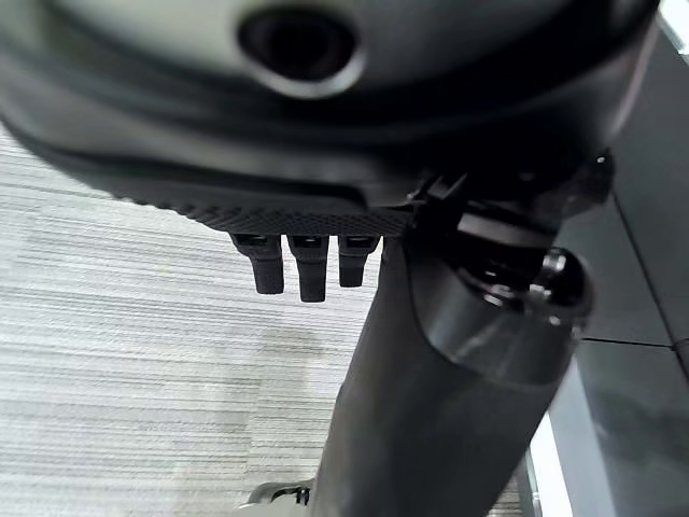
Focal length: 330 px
1. How far does the spot at pixel (421, 268) lie from the point of view of this shot? Reply in plain English.
It's 0.061 metres away.
2. distance camera the spot at pixel (156, 126)
Reply in plain English.
0.051 metres.
3. Looking at this photo, what's the depth of the spot at pixel (148, 455)? Reply in plain English.
0.541 metres.
4. How far from the camera would you say the spot at pixel (273, 434) is? Reply in plain English.
It's 0.578 metres away.
5. ok so the spot at pixel (339, 455) and the spot at pixel (16, 490), which one is further away from the camera in this shot
Reply in plain English.
The spot at pixel (16, 490) is more distant.
6. I'd like the distance from the camera to the spot at pixel (177, 280). Reply in plain English.
It's 0.664 metres away.
